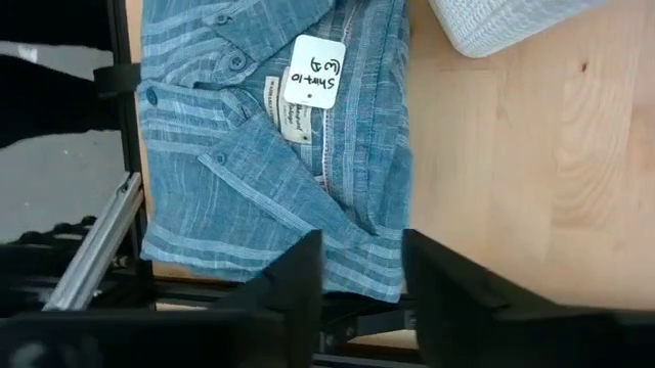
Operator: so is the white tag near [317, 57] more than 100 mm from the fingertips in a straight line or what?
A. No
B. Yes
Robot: B. Yes
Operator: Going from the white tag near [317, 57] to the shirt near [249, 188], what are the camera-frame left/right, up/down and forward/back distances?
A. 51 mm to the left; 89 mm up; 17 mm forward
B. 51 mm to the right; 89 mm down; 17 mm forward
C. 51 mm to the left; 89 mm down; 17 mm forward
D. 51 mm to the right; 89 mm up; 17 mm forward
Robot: C. 51 mm to the left; 89 mm down; 17 mm forward
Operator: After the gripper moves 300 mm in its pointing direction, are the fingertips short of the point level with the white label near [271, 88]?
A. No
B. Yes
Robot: A. No
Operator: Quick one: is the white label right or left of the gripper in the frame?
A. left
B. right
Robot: A. left
